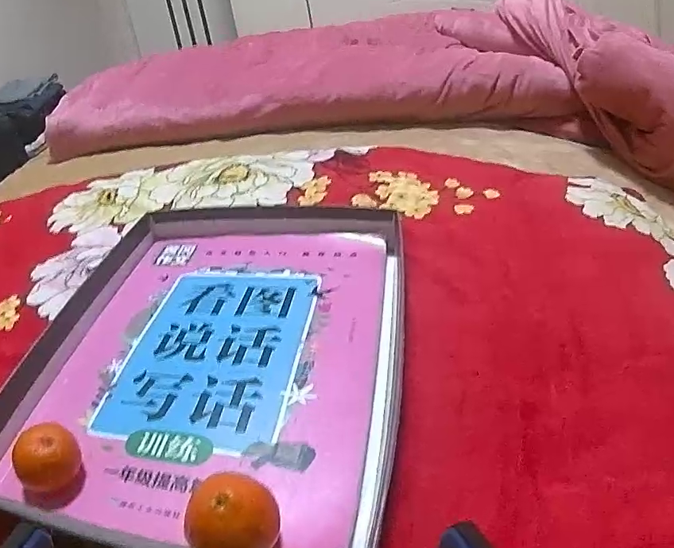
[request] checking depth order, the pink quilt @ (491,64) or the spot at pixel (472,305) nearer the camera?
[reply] spot at pixel (472,305)
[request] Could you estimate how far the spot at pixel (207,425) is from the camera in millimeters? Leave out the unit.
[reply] 252
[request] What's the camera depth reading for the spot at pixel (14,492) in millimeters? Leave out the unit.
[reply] 208
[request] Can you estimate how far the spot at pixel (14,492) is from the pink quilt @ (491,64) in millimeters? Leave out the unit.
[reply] 823
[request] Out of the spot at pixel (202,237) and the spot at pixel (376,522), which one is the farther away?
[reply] spot at pixel (202,237)
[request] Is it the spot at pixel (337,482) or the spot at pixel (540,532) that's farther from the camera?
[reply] spot at pixel (337,482)
